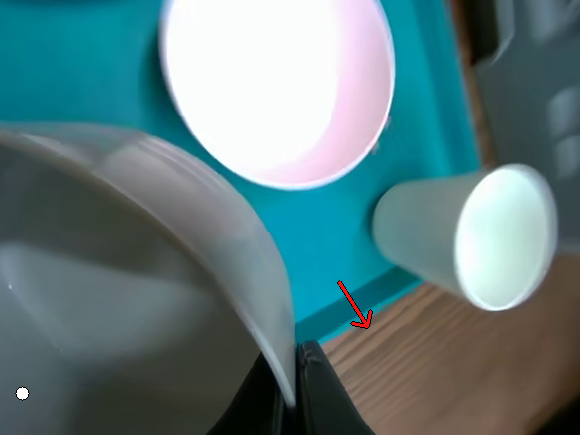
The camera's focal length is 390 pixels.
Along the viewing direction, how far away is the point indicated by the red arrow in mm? roughly 287 mm
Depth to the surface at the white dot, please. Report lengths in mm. roughly 120 mm
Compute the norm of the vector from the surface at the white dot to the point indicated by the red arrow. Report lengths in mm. roughly 219 mm
